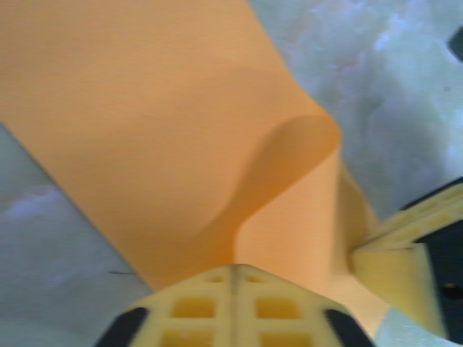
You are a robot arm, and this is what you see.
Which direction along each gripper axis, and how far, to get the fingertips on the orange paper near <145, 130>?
1.2 inches to the left / 1.5 inches up / 0.8 inches forward
